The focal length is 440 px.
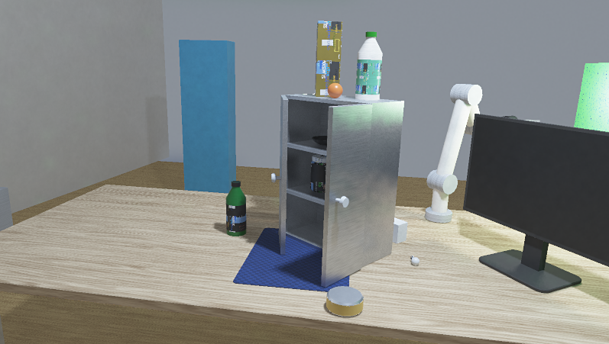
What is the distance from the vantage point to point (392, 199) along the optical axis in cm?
127.3

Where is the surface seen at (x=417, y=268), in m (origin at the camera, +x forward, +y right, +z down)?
(1.240, 0.318, 0.270)

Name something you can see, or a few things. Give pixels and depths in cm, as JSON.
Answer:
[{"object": "can", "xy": [344, 301], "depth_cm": 98.4}, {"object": "bottle", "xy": [368, 69], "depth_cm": 120.0}, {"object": "monitor", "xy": [547, 194], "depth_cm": 116.7}, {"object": "jar", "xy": [318, 173], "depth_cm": 135.4}]

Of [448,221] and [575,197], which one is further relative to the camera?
[448,221]

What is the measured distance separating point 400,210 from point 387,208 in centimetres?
49.4

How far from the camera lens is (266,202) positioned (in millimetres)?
1781

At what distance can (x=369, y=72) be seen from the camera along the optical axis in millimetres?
1202

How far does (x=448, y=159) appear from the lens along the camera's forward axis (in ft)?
5.168

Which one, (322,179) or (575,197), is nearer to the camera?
(575,197)

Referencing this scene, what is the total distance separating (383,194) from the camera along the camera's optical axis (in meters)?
1.235

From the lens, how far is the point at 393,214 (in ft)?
4.238

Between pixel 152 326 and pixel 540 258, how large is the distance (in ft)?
6.380

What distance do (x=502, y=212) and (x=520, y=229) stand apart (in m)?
0.073

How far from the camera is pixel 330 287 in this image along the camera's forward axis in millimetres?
1109

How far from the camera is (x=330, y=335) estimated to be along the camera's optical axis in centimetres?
232.2

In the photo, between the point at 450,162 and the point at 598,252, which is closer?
the point at 598,252

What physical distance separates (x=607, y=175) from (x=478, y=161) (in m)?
0.374

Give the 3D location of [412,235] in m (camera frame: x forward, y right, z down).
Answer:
(1.481, 0.362, 0.213)
